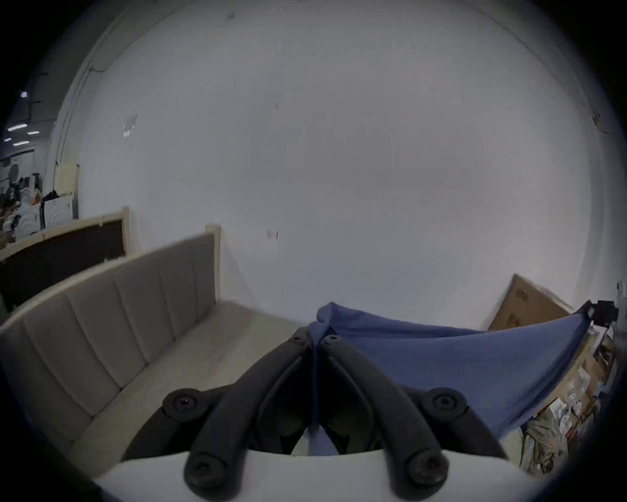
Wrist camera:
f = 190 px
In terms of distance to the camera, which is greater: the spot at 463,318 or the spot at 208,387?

the spot at 463,318

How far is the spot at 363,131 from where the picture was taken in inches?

22.9 in

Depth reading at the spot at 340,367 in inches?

2.7 in

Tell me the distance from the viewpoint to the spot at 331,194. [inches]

26.2 in

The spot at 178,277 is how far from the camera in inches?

22.0 in

